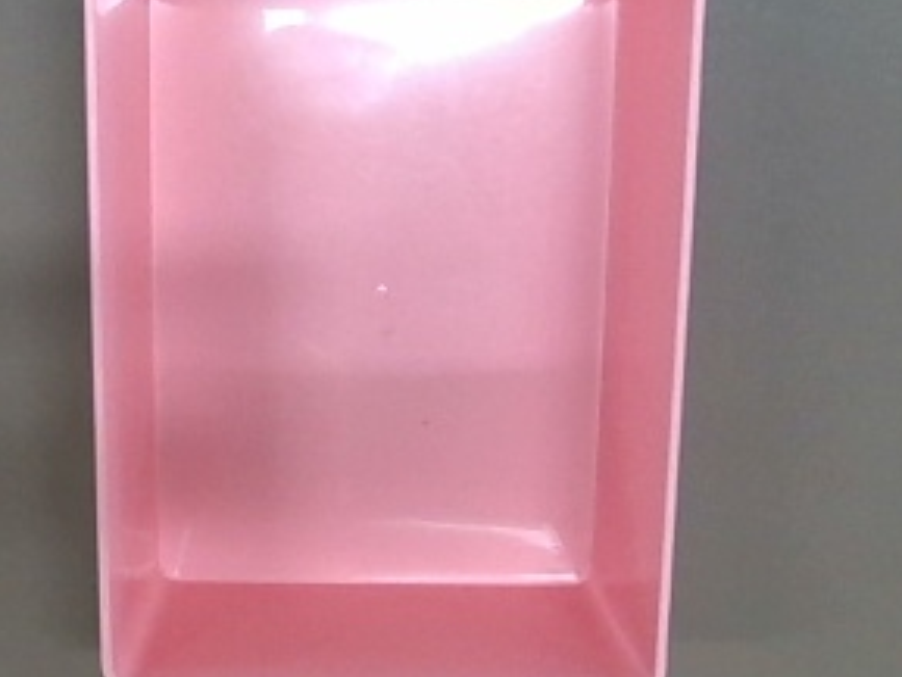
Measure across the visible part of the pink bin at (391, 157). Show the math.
Physical size ~ 24.3 cm
Edge pixels: (95, 315), (685, 315)
Size in the image = 685 - 95 = 590 px
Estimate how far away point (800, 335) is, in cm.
58.5
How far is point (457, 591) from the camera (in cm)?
60.4
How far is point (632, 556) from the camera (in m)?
0.544
